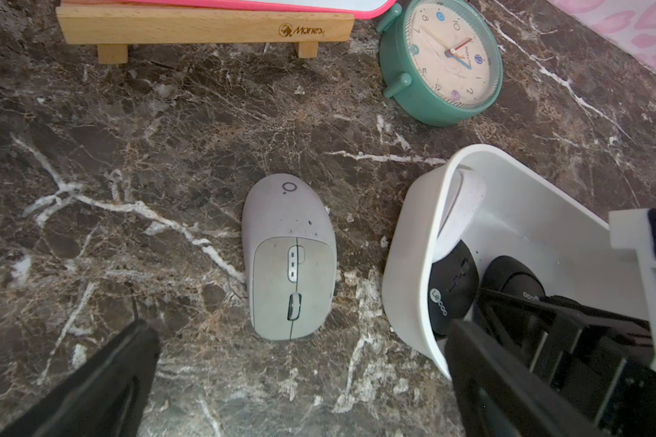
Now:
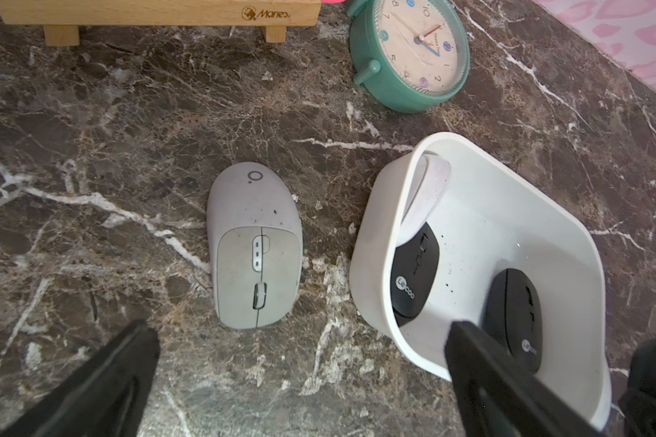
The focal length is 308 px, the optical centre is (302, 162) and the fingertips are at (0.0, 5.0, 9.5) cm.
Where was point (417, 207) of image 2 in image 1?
[453, 222]
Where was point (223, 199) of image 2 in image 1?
[259, 209]
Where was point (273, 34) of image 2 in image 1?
[305, 50]
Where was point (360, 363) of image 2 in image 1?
[393, 382]
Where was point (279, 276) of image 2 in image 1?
[314, 287]
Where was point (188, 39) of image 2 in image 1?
[226, 55]
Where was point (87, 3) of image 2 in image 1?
[140, 24]
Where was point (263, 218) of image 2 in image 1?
[299, 229]
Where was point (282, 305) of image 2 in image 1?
[316, 318]
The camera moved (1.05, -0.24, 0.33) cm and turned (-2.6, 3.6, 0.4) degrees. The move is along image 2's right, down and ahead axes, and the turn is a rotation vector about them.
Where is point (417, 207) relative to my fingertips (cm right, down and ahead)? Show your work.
Match in image 1: (453, 222)
Lens distortion: small
With the camera's turn undone = (453, 222) rotated by (2.6, -3.6, -0.4) degrees = (429, 205)
Shift in x = 429 − 417 = 12 px
Pixels from centre = 429 − 302 = 127 px
Depth = (focal length × move right − pixels from centre × move ahead) / shift = (308 × 1.05 − 127 × 0.33) / 12 = (323.4 − 41.91) / 12 = 281.49 / 12 = 23.5 cm
Right of the camera ≈ 8.8 cm
Down from the camera ≈ 3.2 cm
Offset = (right, down, depth) − fingertips = (8.8, 3.2, 23.5) − (0.0, 5.0, 9.5) = (8.8, -1.8, 14.0) cm
Would closing now pinch that exact spot? no
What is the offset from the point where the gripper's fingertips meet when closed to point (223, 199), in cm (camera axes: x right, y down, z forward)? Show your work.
Match in image 1: (259, 209)
Lens distortion: small
With the camera's turn undone = (259, 209) rotated by (2.6, -3.6, -0.4) degrees = (240, 196)
Shift in x = 240 − 223 = 17 px
Pixels from centre = 240 − 302 = -62 px
Depth = (focal length × move right − pixels from centre × move ahead) / shift = (308 × 1.05 − (-62) × 0.33) / 17 = (323.4 − (-20.46)) / 17 = 343.86 / 17 = 20.2 cm
Right of the camera ≈ -5.1 cm
Down from the camera ≈ 2.3 cm
Offset = (right, down, depth) − fingertips = (-5.1, 2.3, 20.2) − (0.0, 5.0, 9.5) = (-5.1, -2.7, 10.7) cm
Would closing now pinch that exact spot? no
